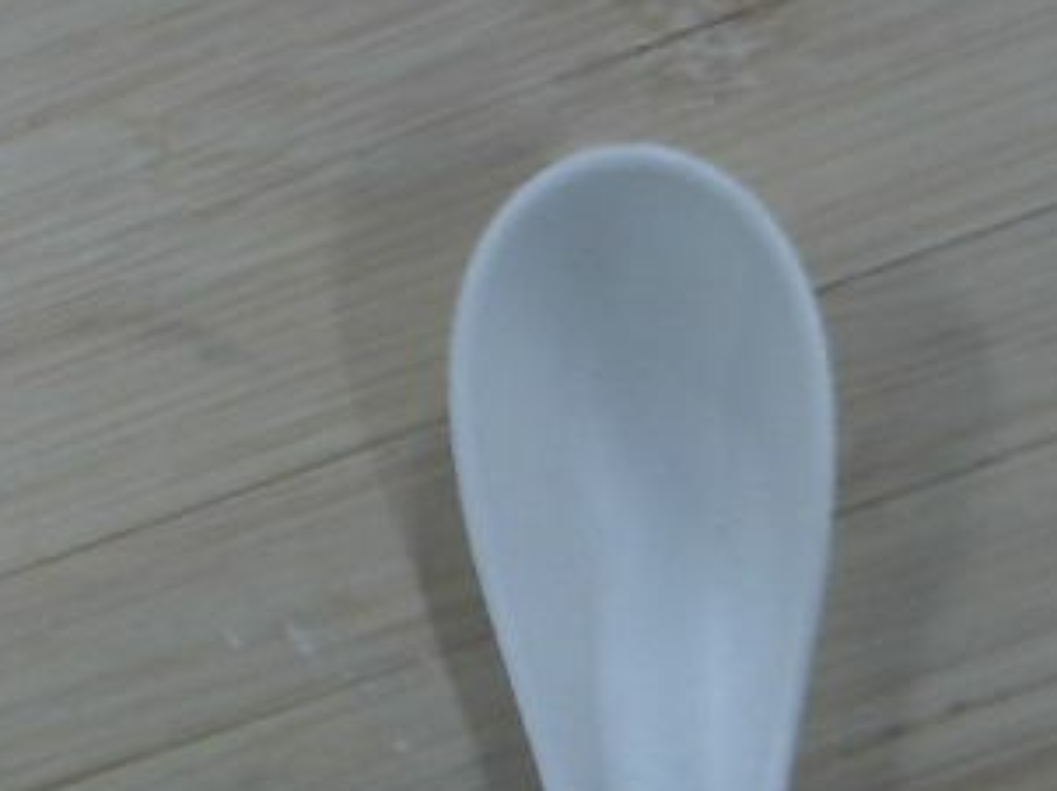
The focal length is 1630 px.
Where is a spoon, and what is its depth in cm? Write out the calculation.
Position in the image: (638, 358)
Endpoints: (484, 588), (820, 588)
Apparent size = 820 - 484 = 336 px
Physical size: about 3.2 cm
Distance from the camera = focal length * physical size / apparent size = 1630 * 3.2 / 336 = 15.5 cm
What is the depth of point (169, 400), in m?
0.173
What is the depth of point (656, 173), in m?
0.165
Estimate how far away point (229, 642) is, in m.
0.169
